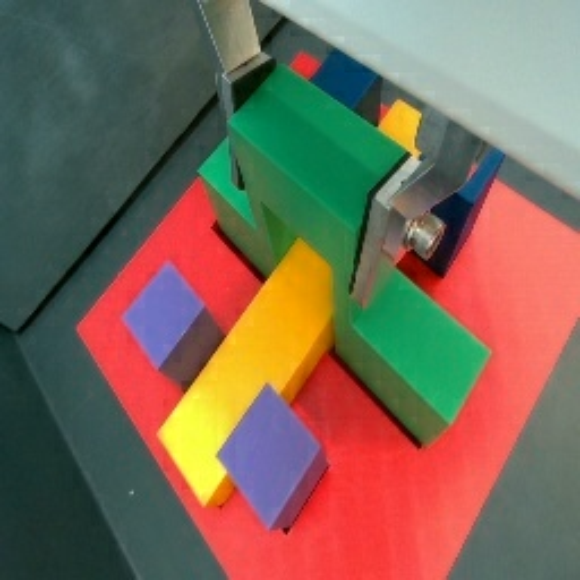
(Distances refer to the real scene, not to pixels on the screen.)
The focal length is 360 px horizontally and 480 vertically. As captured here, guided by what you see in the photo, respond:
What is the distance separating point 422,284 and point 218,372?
0.122 metres

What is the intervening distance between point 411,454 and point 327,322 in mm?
66

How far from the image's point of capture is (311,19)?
0.076 m

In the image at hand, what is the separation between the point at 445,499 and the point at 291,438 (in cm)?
8.8

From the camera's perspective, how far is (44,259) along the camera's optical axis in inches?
11.99

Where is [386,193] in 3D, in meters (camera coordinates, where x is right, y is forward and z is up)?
(0.032, 0.111, 0.023)

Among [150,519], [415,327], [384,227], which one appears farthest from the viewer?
[150,519]

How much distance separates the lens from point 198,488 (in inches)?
6.41

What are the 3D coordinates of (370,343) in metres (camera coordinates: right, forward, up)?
(0.041, 0.166, -0.018)

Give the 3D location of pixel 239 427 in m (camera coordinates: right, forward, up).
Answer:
(-0.018, 0.143, -0.041)

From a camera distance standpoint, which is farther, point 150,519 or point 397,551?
point 150,519

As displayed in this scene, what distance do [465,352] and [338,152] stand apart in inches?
3.48

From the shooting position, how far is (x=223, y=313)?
0.724 feet

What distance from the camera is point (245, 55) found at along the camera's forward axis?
145 millimetres

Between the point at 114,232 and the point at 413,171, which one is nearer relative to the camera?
the point at 413,171

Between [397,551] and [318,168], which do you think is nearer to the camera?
[318,168]

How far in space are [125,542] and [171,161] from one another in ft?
0.808

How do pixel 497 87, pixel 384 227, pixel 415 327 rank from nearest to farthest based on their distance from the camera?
pixel 497 87
pixel 384 227
pixel 415 327

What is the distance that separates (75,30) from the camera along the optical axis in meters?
0.296

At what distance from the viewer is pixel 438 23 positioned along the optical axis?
6.1 centimetres

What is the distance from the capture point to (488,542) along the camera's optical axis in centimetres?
20.5

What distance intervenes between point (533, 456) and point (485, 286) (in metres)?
0.088

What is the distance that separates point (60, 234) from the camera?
307 millimetres
